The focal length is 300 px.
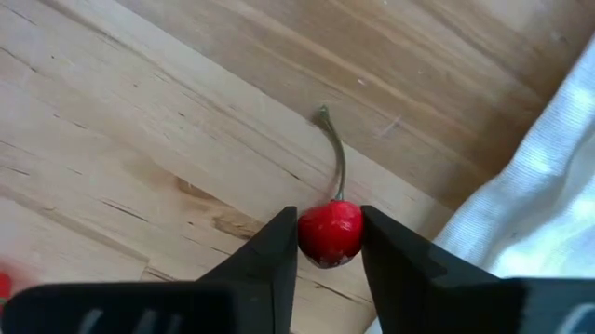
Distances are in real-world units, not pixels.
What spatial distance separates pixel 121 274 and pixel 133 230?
2.8 cm

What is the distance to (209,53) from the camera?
9.4cm

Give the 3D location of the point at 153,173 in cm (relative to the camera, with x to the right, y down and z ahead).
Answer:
(-5.4, 0.2, 11.3)

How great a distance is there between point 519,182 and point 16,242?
19.9cm

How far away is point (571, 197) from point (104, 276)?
0.181 m

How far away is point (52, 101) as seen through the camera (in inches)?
4.17

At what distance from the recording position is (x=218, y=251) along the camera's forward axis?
126mm

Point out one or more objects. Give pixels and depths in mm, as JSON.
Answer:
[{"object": "folded white cloth", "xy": [531, 213], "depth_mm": 94}, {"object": "wooden table", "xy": [140, 139], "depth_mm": 108}, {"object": "small red cherry", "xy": [330, 231], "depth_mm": 92}]

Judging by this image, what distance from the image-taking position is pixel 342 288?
0.127 meters

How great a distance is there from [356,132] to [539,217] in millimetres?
63

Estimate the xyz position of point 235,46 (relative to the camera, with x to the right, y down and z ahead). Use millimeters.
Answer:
(-19, -37, 92)

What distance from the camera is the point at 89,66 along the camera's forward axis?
0.326 feet

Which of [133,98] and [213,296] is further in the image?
[133,98]

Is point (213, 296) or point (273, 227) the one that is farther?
point (273, 227)

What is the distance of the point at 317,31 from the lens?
0.088m

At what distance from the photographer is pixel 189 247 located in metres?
0.126

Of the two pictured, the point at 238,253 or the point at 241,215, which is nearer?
the point at 238,253

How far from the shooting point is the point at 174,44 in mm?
93
